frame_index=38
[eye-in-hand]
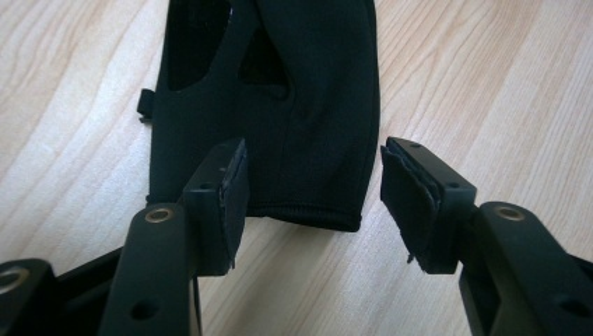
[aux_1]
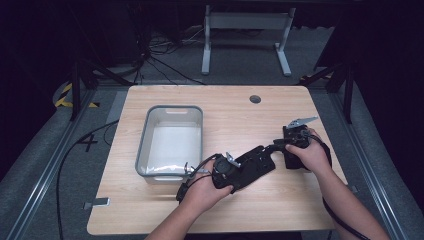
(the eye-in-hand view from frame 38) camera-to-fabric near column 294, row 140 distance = 0.119 meters
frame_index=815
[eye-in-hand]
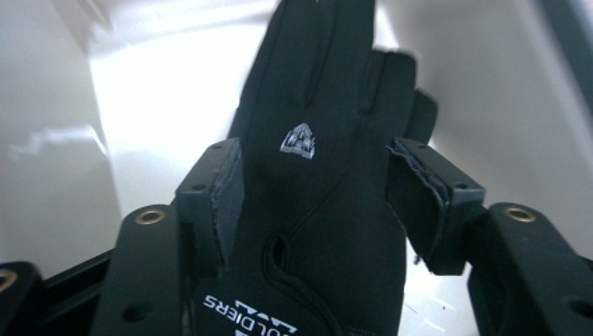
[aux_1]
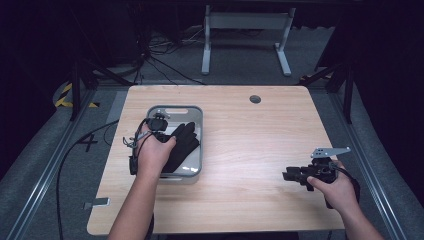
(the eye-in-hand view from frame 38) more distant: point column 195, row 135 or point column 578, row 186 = point column 578, row 186
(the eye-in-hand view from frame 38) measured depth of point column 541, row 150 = 0.151 meters
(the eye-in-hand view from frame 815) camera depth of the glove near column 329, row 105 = 0.144 meters
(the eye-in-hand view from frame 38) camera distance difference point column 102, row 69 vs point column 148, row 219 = 0.063 meters
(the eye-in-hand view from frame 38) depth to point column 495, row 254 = 0.061 meters
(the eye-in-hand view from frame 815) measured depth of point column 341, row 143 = 0.141 meters
